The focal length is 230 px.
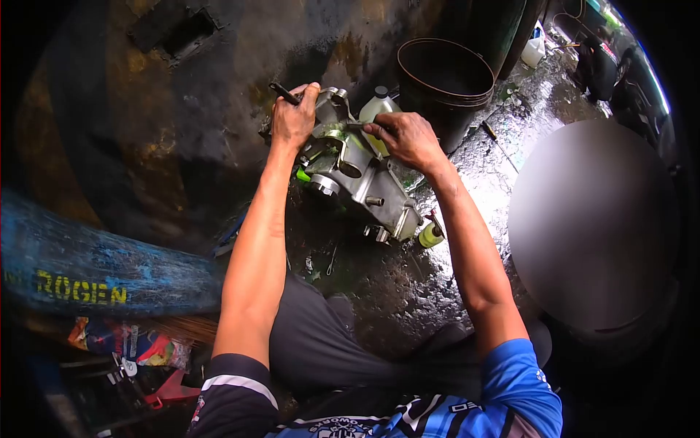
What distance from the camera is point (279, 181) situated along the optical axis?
317mm

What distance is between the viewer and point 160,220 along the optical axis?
0.537m

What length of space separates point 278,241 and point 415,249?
0.534 meters

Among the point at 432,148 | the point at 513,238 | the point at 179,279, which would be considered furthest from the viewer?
the point at 513,238

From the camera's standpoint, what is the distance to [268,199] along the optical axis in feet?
1.016

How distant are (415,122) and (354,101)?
22.77 inches

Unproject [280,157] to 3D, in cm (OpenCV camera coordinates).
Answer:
(-9.1, -9.7, 31.3)

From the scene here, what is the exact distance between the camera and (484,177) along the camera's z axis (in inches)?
29.17

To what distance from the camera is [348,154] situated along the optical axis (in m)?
0.368

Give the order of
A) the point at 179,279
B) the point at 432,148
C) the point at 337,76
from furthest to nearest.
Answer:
the point at 337,76, the point at 179,279, the point at 432,148

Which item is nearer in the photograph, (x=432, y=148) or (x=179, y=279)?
(x=432, y=148)

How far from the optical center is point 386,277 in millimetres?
722

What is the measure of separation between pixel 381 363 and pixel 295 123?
0.456 metres

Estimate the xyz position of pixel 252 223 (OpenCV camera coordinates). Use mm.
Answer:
(-128, 0, 303)

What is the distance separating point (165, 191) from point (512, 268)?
117.6 centimetres

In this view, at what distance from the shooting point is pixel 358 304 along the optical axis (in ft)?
2.356

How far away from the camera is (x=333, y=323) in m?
0.406

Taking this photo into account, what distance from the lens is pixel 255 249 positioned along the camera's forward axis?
0.295 metres

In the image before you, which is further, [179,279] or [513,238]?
[513,238]

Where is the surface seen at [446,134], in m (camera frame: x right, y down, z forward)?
(0.327, -0.280, 0.620)

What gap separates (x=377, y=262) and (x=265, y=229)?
0.500 m

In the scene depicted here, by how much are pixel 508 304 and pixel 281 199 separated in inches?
14.93
